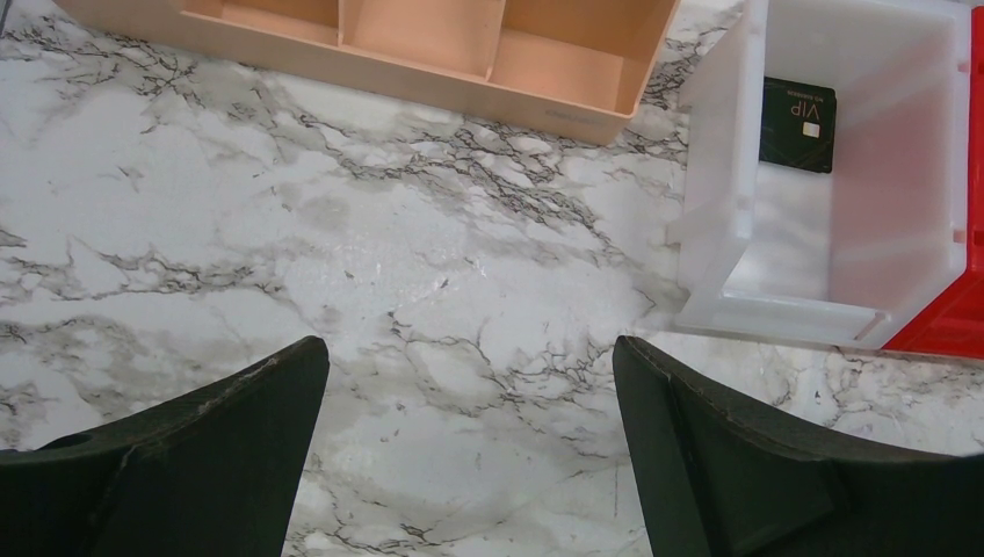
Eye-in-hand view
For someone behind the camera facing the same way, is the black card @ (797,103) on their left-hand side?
no

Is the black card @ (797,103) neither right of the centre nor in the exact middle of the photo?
no

